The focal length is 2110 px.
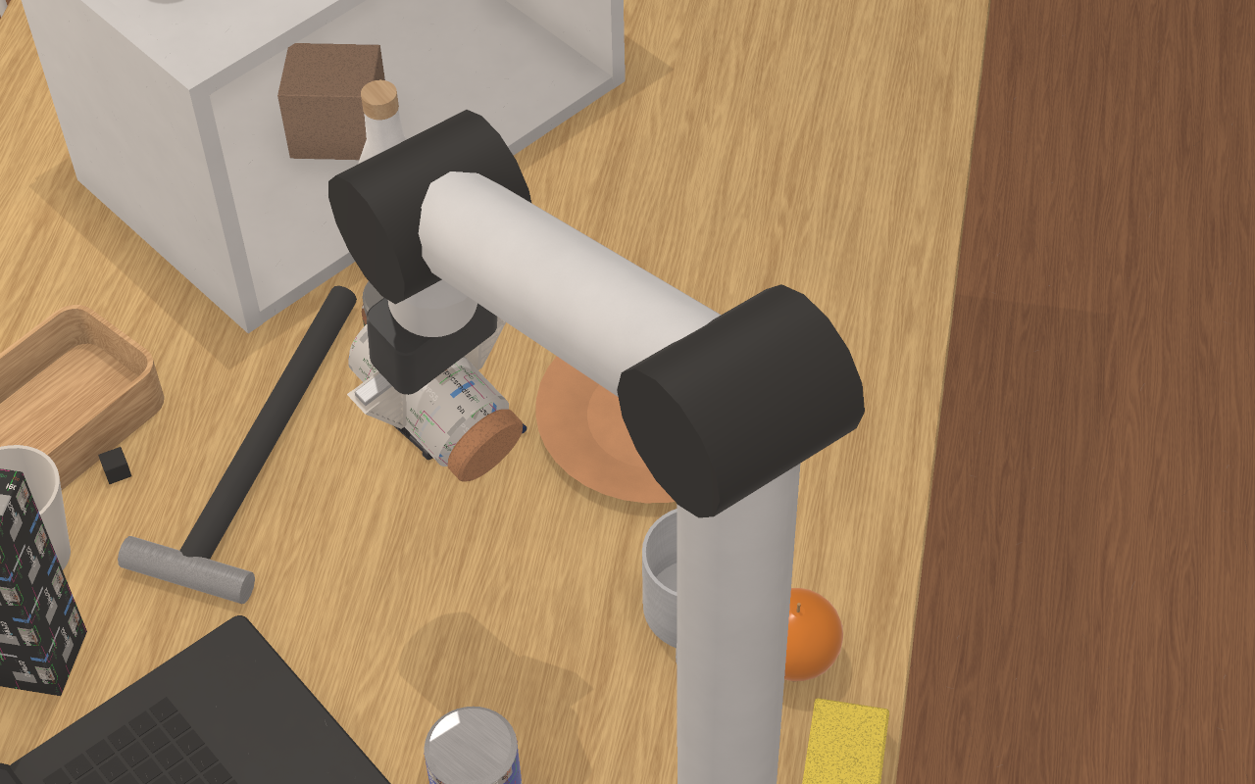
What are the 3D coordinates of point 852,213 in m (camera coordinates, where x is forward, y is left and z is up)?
(1.973, -0.210, 0.167)

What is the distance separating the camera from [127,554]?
1.716 m

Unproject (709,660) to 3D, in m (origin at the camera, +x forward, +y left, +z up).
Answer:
(1.204, -0.047, -0.153)

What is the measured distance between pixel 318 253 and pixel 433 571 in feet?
1.185

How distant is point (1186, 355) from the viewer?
9.276 ft

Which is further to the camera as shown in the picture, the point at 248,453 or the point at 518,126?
the point at 518,126

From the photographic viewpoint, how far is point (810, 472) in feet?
5.861

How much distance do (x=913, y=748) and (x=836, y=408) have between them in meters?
1.495

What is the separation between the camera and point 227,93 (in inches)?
81.21

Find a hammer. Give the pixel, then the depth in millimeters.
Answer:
(241, 473), 1765 millimeters

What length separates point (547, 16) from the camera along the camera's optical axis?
2097 millimetres

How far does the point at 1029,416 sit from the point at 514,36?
997 mm

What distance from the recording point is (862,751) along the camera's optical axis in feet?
5.194

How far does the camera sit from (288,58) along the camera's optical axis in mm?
1971

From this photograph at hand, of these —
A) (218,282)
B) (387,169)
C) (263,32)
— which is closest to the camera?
(387,169)

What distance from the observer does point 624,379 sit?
1.056 meters

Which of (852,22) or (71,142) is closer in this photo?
(71,142)

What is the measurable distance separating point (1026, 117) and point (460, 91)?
130.0cm

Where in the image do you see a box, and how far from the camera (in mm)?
(326,98), 1941 mm
